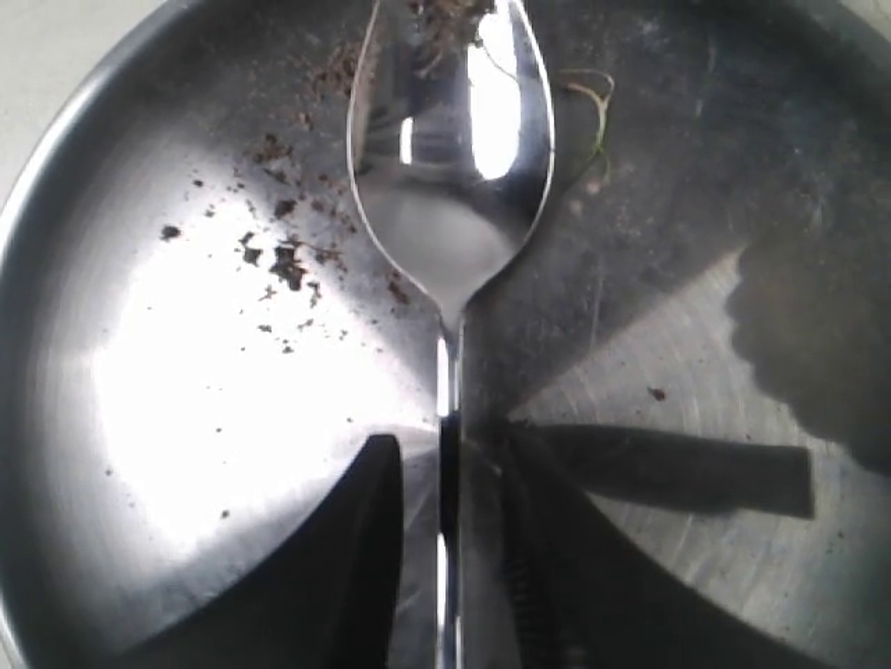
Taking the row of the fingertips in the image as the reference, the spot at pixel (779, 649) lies below it.
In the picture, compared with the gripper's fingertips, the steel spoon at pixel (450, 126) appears higher.
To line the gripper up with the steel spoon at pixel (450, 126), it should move 0.0 cm left and 5.8 cm up.
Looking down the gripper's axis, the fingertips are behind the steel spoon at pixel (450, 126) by 2.8 cm.
